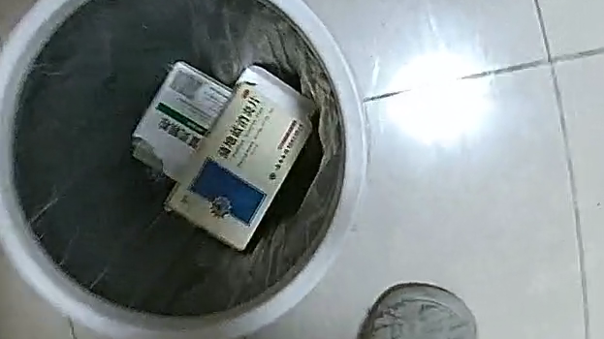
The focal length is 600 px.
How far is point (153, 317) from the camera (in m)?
0.38
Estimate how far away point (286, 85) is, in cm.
44.6
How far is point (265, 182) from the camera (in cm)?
44.2
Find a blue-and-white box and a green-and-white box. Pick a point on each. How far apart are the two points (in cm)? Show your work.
Blue-and-white box: pixel (240, 163), depth ≈ 44.1 cm
Green-and-white box: pixel (177, 109), depth ≈ 45.5 cm
Gap in the image plane ≈ 6.5 cm
Depth gap = 45.5 - 44.1 = 1.4 cm
Straight-line distance = √(gap in the image plane² + depth gap²) = √(6.5² + 1.4²) = 6.6 cm
